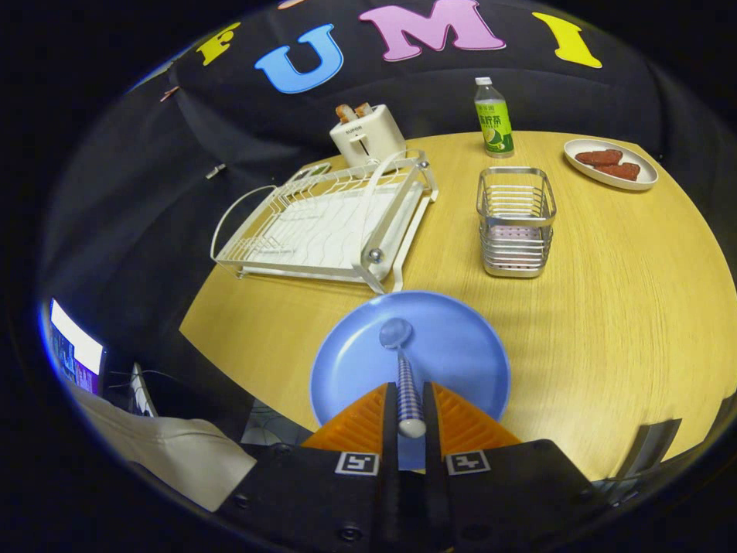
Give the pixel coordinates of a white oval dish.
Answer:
[611, 164]

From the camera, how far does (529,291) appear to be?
22.6 centimetres

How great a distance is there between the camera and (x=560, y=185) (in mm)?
297

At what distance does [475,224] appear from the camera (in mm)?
324

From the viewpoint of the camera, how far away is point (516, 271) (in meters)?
0.231

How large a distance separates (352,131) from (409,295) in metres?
0.409

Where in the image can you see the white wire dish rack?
(329, 222)

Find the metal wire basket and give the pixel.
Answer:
(516,220)

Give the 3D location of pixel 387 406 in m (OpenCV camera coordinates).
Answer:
(0.007, 0.074, 0.111)

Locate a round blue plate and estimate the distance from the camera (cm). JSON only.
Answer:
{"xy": [452, 346], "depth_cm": 22.3}

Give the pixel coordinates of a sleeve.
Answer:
(166, 450)

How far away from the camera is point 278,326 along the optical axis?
367 mm

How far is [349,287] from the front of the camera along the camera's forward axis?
1.148ft

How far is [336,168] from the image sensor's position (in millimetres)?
692

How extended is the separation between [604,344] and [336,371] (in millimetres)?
279

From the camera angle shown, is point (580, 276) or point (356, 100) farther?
point (356, 100)

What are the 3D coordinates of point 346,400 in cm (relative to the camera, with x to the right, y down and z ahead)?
(-2.7, 14.5, 23.3)

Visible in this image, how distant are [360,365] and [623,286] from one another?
1.012 feet

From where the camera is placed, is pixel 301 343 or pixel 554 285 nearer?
pixel 554 285

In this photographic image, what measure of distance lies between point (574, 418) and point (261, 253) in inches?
23.85

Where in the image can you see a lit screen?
[75, 349]

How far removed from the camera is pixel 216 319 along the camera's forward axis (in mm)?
474
